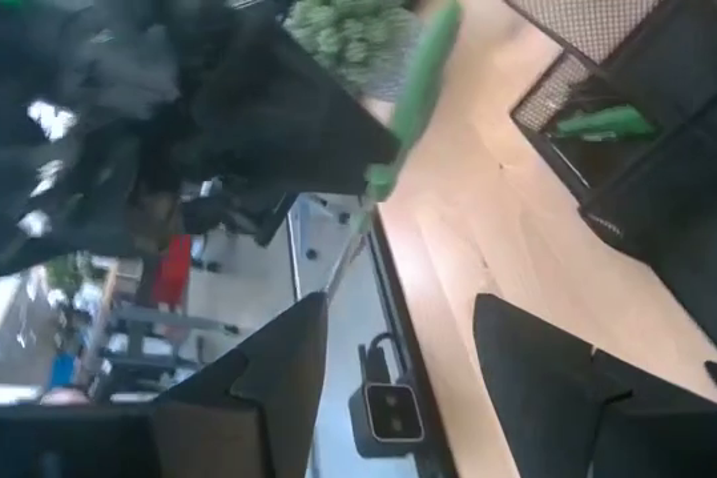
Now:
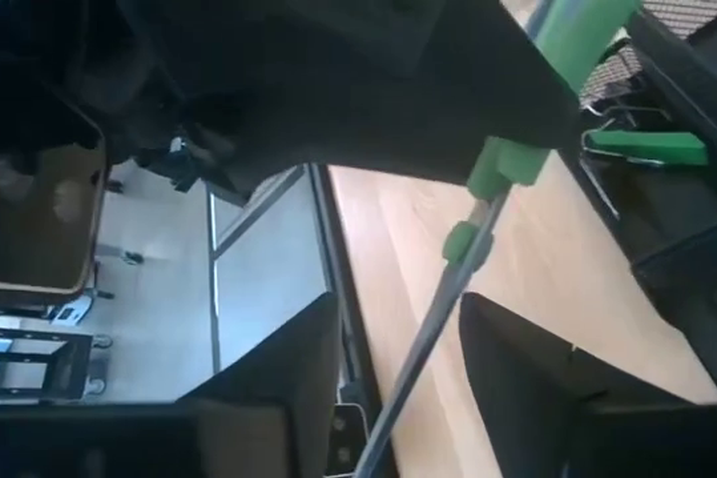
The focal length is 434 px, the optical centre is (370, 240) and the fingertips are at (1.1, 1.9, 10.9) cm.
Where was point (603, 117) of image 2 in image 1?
[565, 110]
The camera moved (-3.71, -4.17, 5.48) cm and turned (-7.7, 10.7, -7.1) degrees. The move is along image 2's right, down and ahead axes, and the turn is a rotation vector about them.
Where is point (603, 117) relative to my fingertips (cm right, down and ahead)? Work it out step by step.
Same point in image 1: (565, 110)
Lens distortion: small
With the camera's turn undone = (565, 110) rotated by (7.7, -10.7, 7.1) degrees = (498, 75)
Shift in x = 498 − 603 = -105 px
Pixels from centre = 498 − 370 = 128 px
Depth = (focal length × move right − pixels from centre × move ahead) / shift = (434 × (-3.71) − 128 × 5.48) / (-105) = (-1610.14 − 701.44) / (-105) = -2311.58 / (-105) = 22.0 cm
Right of the camera = (x − centre x) × depth / focal length = (603 − 370) × 22.0 / 434 = 11.8 cm
Down from the camera = (y − centre y) × depth / focal length = (117 − 240) × 22.0 / 434 = -6.2 cm
From the fingertips = (right, down, depth) − fingertips = (11.8, -6.2, 22.0) − (1.1, 1.9, 10.9) = (10.7, -8.1, 11.1) cm
Would the fingertips close on that exact spot? no
